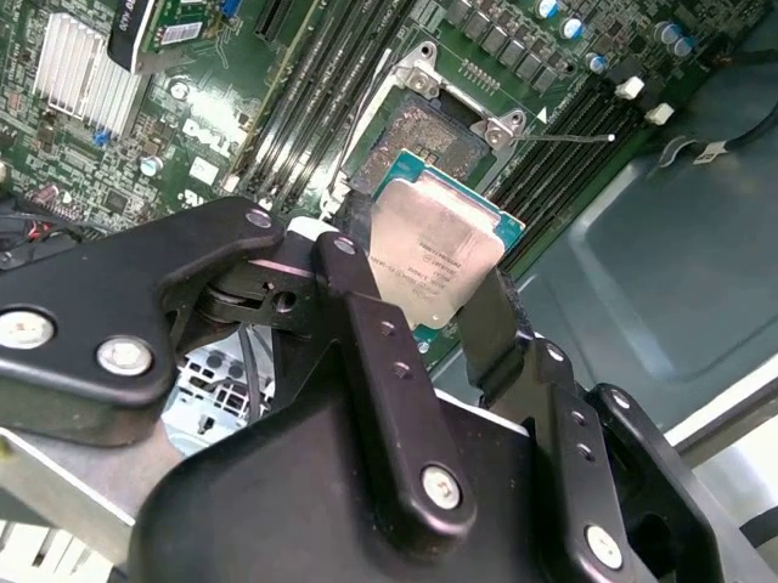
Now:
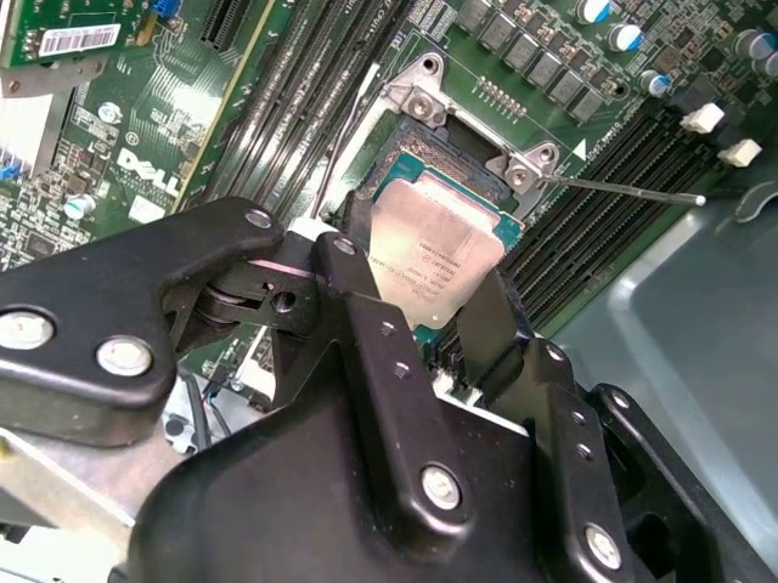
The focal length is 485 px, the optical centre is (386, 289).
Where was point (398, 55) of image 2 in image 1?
[402, 43]
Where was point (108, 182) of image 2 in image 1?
[175, 146]
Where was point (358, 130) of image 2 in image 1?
[371, 102]
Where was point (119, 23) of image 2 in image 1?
[201, 21]
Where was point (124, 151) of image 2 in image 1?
[189, 121]
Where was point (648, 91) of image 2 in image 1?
[590, 69]
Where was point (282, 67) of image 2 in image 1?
[314, 53]
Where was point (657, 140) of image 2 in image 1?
[598, 106]
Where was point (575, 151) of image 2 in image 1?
[538, 116]
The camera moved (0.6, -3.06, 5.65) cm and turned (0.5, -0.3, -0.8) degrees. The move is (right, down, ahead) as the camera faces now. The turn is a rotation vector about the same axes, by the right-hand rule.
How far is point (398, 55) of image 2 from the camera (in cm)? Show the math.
Match in image 1: (402, 43)
Lens distortion: small
Without the rotation = (402, 43) rotated by (-0.5, 0.3, 0.8) degrees = (408, 49)
Shift in x = 408 - 398 = 10 px
Pixels from centre = 408 - 386 = 22 px
Depth = (focal length * move right - pixels from centre * move ahead) / shift = (485 * 0.6 - 22 * 5.65) / 10 = (291 - 124.3) / 10 = 166.7 / 10 = 16.7 cm
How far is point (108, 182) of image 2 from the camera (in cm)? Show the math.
Match in image 1: (175, 146)
Lens distortion: small
Without the rotation = (175, 146) rotated by (-0.5, 0.3, 0.8) degrees = (181, 148)
Shift in x = 181 - 108 = 73 px
Pixels from centre = 181 - 386 = -205 px
Depth = (focal length * move right - pixels from centre * move ahead) / shift = (485 * 0.6 - (-205) * 5.65) / 73 = (291 - (-1158.25)) / 73 = 1449.25 / 73 = 19.9 cm
